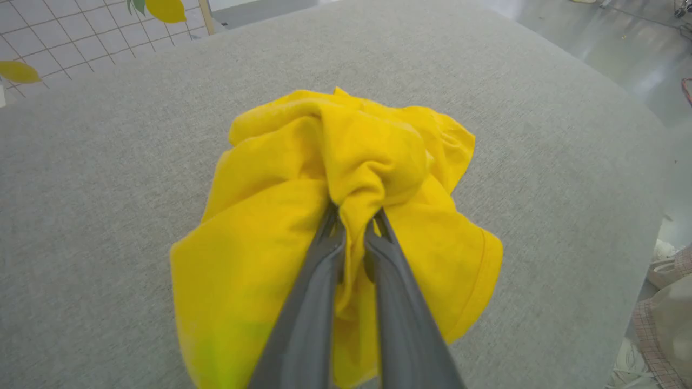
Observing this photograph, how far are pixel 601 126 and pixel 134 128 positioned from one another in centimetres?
45.7

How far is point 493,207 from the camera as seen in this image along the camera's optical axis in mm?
199

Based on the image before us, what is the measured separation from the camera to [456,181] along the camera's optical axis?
0.662 feet

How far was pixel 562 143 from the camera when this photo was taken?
0.841ft

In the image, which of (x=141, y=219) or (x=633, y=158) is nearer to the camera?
(x=141, y=219)

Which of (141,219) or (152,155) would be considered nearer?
(141,219)

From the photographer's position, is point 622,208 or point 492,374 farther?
point 622,208

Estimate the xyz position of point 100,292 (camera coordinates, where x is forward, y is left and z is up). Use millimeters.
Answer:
(126, 123, -54)

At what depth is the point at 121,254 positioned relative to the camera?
0.138 meters

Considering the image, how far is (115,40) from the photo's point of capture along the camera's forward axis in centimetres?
58.7

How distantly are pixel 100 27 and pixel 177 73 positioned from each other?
22.30 inches

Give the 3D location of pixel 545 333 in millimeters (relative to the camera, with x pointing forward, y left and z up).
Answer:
(161, -128, -95)

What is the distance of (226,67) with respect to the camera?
0.796 ft

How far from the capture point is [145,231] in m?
0.146

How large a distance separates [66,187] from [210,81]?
130mm

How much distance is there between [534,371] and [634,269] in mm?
143

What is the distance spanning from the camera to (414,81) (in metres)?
0.268

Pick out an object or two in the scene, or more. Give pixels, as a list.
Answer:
- garment (281, 178)
